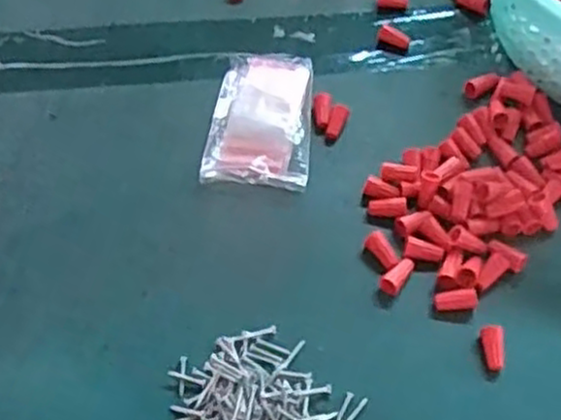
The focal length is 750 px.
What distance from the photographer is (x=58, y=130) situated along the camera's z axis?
1.675ft

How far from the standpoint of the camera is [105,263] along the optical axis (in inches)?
17.60

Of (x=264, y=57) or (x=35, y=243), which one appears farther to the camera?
(x=264, y=57)

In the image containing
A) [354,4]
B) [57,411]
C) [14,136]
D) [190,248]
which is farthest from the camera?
[354,4]

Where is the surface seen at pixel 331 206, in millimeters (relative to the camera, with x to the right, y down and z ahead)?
(31, -2, 460)

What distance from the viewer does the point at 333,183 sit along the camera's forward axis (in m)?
0.469

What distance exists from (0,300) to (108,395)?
0.295ft

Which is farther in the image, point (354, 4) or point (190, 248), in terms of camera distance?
point (354, 4)

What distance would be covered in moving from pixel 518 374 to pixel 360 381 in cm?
8.5

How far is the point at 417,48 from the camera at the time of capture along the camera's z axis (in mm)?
537

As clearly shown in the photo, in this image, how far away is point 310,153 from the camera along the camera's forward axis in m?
0.479

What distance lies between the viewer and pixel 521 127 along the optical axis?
0.489 m

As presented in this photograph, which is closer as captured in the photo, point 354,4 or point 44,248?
point 44,248

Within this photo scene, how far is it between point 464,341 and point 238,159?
17.6 centimetres

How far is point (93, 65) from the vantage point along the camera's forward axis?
0.537 meters

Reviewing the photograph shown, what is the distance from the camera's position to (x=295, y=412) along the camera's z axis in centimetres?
39.0

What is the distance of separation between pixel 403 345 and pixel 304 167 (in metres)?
0.128

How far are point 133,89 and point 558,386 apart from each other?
33.2cm

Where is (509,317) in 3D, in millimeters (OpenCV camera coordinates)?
(128, 60, 422)

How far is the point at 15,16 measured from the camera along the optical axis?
56.2 cm

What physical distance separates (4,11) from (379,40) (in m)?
0.282

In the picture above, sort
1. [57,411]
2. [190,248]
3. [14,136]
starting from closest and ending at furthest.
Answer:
1. [57,411]
2. [190,248]
3. [14,136]

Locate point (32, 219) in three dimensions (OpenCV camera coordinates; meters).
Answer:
(-0.154, 0.006, 0.466)
